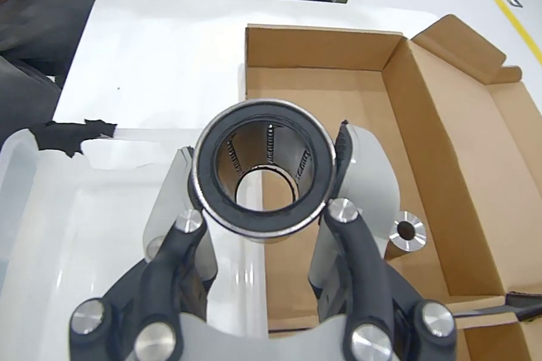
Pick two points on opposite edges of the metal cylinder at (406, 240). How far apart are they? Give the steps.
Actual size ≈ 4.0 cm
Endpoints: (401, 255), (415, 216)
Size in the image = sqrt((415 - 401)^2 + (255 - 216)^2) = 41 px
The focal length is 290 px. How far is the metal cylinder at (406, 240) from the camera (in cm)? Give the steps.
Depth = focal length * actual size / size in the image = 290 * 4.0 / 41 = 28.3 cm
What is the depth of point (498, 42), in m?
1.574
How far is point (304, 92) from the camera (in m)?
0.391
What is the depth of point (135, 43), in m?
0.404
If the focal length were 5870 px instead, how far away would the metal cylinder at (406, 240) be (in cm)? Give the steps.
Depth = focal length * actual size / size in the image = 5870 * 4.0 / 41 = 572.7 cm
